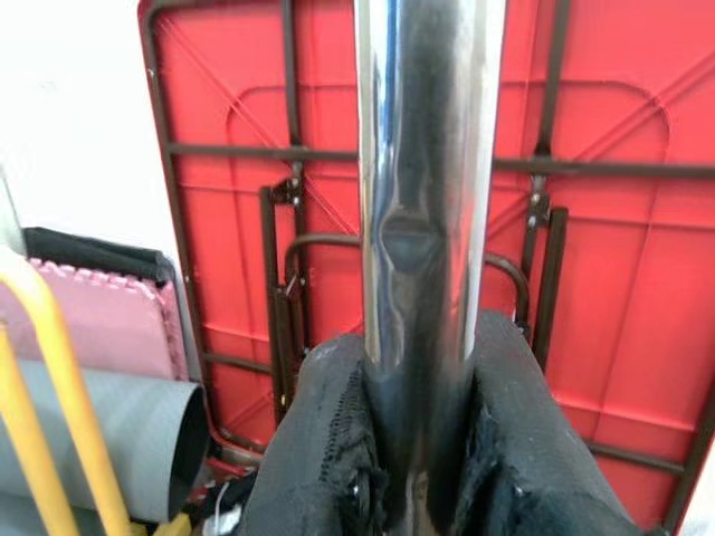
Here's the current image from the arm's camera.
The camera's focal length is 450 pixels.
Input: Where along the depth axis is the surface at (79, 135), counting from the camera?
(A) 945mm
(B) 2070mm
(C) 4535mm
Output: A
Input: delta depth the surface at (598, 246) vs the surface at (389, 348)?
(A) 526mm
(B) 265mm
(C) 67mm
(D) 133mm
Output: A
Input: How far does the surface at (163, 461) lie from the point of view of this shot?
(A) 835mm
(B) 1726mm
Output: A
Input: Compute the norm of the vector from the surface at (156, 76) to the surface at (598, 246).
(A) 2533mm
(B) 1343mm
(C) 378mm
(D) 712mm
Output: D
Input: How far back is the surface at (156, 76) relative to the surface at (517, 213), as seen by the camera?
(A) 121mm
(B) 63mm
Output: A
